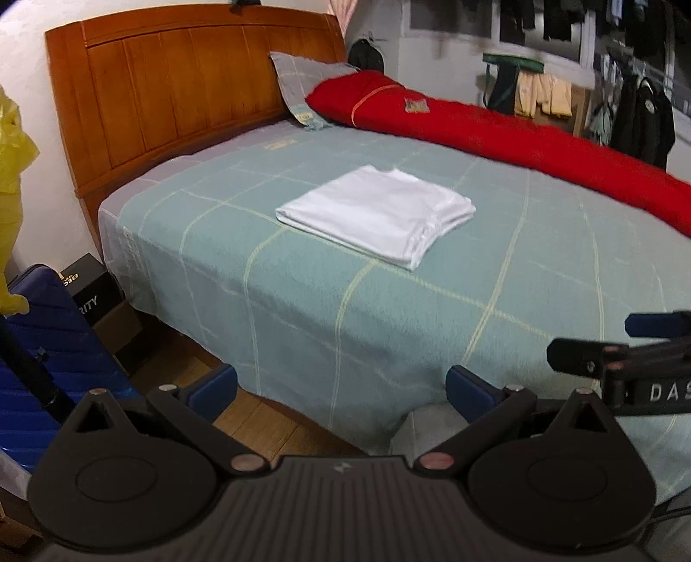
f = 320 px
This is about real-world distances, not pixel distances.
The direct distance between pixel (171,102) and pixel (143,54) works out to 19.8 cm.
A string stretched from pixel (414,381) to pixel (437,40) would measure 267.5 cm.
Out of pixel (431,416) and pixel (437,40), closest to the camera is pixel (431,416).
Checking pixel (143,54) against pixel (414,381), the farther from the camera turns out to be pixel (143,54).
